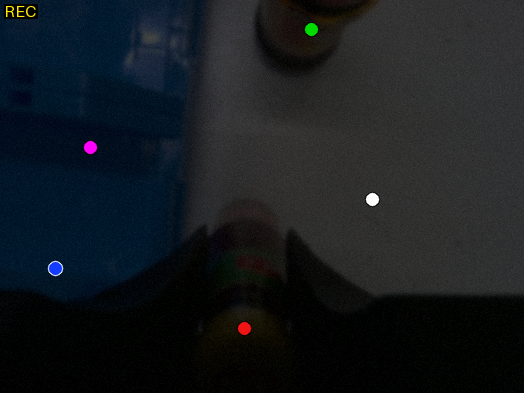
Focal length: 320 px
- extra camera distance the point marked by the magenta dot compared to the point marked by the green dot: 9 centimeters
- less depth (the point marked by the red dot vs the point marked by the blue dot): the point marked by the red dot
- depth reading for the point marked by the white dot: 28 centimeters
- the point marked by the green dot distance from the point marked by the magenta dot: 19 centimeters
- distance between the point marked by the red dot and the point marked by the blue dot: 25 centimeters
